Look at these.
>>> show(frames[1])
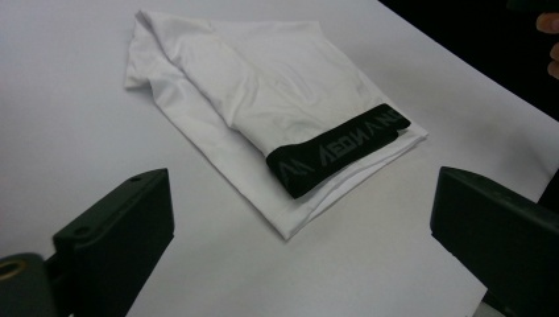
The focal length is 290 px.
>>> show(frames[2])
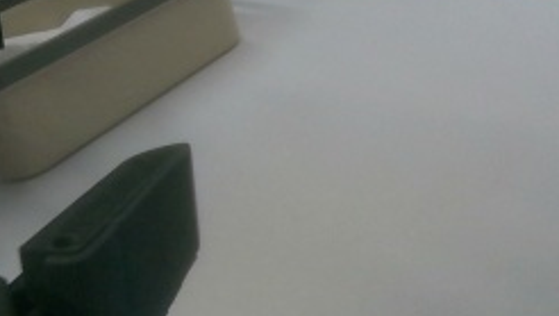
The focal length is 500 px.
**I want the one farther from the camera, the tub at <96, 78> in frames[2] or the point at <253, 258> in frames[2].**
The tub at <96, 78> in frames[2]

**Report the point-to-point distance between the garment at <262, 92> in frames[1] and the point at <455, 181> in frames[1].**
0.232 metres

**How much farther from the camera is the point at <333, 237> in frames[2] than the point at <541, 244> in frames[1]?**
0.211 metres

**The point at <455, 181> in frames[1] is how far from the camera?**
0.083 metres

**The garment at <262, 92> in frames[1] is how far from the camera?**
0.291 metres

